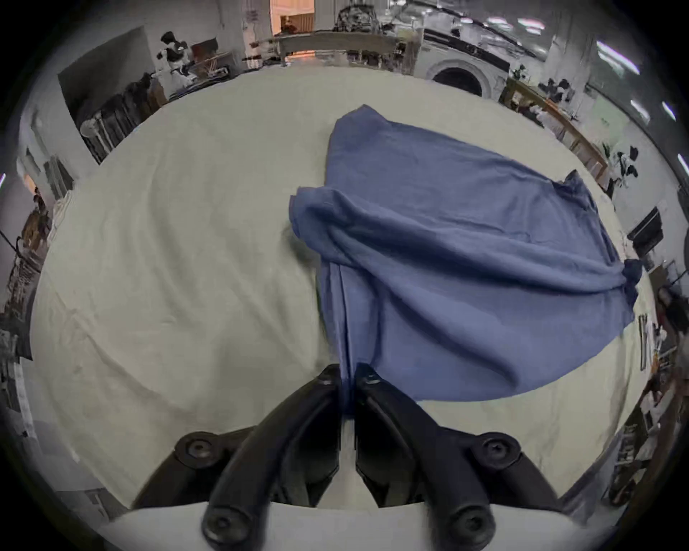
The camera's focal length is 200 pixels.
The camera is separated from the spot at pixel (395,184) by 16.7 cm.
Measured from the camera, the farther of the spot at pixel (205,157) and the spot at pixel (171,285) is the spot at pixel (205,157).
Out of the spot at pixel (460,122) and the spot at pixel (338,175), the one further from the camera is the spot at pixel (460,122).
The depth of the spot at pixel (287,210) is 15.7 cm.
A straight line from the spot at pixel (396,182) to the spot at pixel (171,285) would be 21.2 cm long.
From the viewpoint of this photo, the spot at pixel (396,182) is 16.7 cm away.
